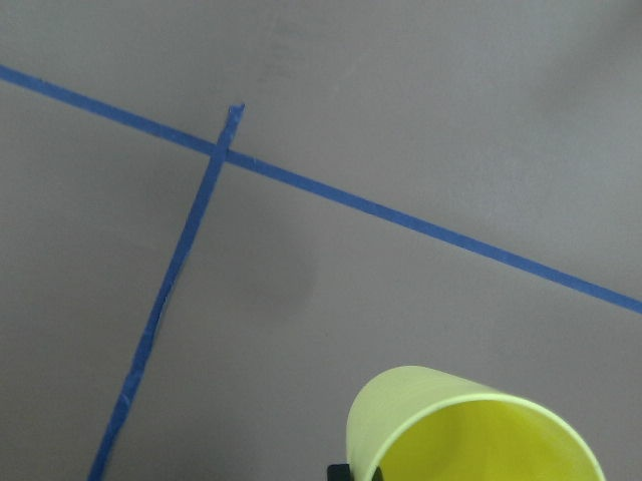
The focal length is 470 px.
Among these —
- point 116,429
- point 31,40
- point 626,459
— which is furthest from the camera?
point 626,459

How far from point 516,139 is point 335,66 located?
15.5cm

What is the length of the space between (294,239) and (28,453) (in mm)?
217

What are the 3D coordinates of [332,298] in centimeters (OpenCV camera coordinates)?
(0.8, 4.0, 33.6)

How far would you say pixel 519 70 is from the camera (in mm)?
380

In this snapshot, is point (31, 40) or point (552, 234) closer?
point (31, 40)

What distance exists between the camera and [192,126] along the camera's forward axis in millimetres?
334

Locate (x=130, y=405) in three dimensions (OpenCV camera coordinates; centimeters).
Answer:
(-12.4, 10.6, 30.5)

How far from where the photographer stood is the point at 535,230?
1.207 feet

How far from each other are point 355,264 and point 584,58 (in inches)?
10.48

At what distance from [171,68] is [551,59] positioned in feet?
1.000

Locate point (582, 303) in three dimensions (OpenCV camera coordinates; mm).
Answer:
(206, 47, 367)

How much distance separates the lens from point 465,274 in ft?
1.164

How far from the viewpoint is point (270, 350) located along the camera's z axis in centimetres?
32.4

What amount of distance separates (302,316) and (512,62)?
0.872 feet

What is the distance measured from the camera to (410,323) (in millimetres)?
343

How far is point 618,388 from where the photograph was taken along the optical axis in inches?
14.29

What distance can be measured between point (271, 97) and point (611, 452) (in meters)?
0.373

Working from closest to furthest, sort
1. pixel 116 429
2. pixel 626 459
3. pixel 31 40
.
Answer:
pixel 116 429
pixel 31 40
pixel 626 459

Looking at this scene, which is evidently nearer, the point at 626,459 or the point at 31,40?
the point at 31,40

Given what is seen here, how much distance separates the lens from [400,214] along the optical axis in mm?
351

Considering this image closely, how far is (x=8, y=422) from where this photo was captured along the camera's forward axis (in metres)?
0.291

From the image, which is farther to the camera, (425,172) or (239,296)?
(425,172)
